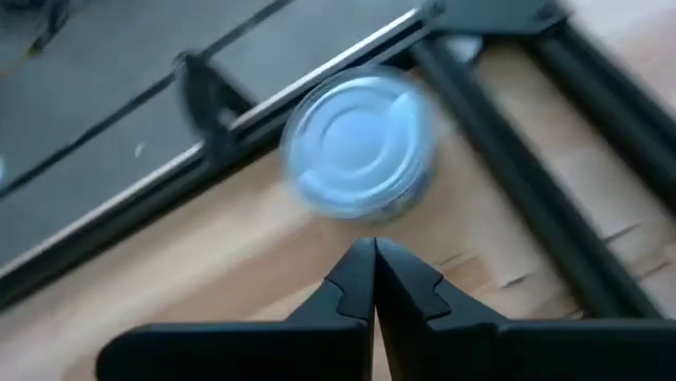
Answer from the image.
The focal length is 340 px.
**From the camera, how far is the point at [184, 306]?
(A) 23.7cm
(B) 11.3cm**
(A) 23.7cm

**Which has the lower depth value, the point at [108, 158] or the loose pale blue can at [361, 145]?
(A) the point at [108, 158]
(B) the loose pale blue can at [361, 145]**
(B) the loose pale blue can at [361, 145]

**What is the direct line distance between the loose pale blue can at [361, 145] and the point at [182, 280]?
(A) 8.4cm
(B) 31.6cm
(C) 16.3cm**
(C) 16.3cm

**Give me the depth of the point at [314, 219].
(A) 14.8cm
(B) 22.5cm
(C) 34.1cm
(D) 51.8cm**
(B) 22.5cm

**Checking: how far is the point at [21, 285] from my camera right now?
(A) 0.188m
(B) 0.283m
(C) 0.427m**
(B) 0.283m

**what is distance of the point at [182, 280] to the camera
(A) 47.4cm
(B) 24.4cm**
(B) 24.4cm

